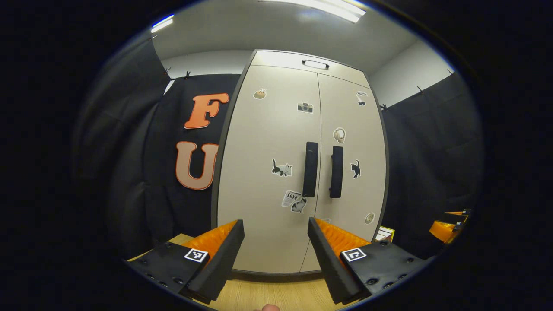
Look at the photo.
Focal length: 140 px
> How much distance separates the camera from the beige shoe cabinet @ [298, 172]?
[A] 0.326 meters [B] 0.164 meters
[A]
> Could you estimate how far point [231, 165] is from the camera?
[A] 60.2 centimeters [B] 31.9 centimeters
[B]
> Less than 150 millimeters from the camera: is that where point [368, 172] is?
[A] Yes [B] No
[B]
